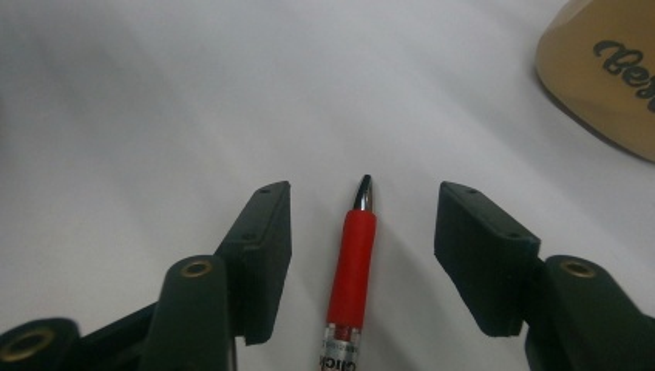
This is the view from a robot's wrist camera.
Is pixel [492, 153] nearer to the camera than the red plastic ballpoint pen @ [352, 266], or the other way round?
red plastic ballpoint pen @ [352, 266]

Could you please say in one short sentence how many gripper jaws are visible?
There are two gripper jaws visible.

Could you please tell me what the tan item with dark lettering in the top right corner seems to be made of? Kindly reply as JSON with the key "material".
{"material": "possibly ceramic or plastic, though it is hard to be sure"}

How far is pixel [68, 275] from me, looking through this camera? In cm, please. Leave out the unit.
12.0

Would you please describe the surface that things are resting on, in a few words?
A plain, pale white surface

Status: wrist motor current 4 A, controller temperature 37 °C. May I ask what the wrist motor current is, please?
It is 4 A

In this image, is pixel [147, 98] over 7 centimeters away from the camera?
Yes.

